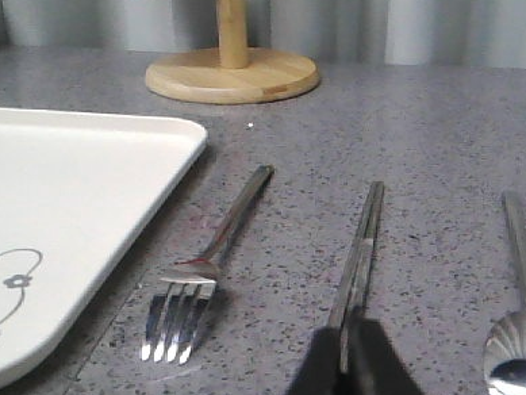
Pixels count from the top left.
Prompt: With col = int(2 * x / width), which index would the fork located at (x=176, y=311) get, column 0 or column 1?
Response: column 0

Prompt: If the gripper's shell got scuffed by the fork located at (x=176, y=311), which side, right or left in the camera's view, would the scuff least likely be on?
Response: right

